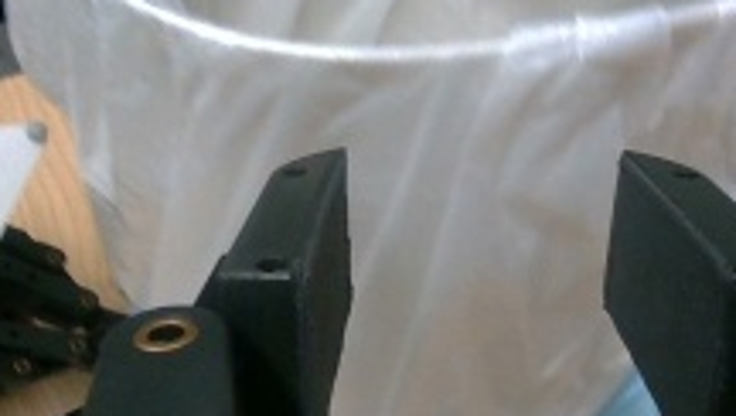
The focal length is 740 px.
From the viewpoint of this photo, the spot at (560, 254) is 15.1 centimetres away.
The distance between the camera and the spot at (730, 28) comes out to 13.3 centimetres.
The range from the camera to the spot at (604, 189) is 14.6 centimetres.
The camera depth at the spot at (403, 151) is 12.9 centimetres.
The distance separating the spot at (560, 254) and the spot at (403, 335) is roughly 3.6 centimetres.
